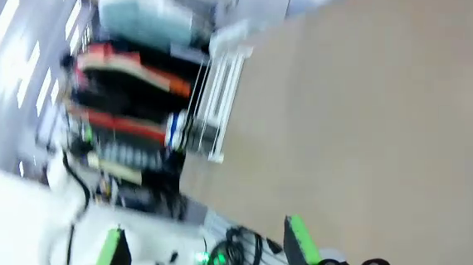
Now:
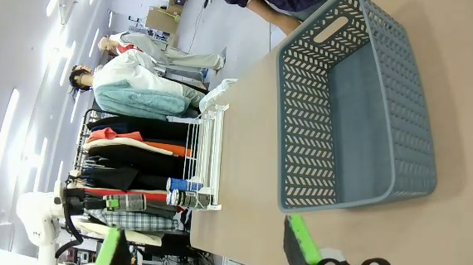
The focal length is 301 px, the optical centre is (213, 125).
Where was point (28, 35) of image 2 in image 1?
out of view
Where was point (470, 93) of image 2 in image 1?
out of view
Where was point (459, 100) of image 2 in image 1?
out of view
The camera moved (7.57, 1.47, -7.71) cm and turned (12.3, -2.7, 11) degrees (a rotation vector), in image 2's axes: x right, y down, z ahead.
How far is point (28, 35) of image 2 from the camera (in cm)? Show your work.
Match in image 1: out of view, so can't triangulate
Depth ≈ 285.8 cm
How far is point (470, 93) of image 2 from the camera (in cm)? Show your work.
Match in image 1: out of view, so can't triangulate
Depth ≈ 28.5 cm
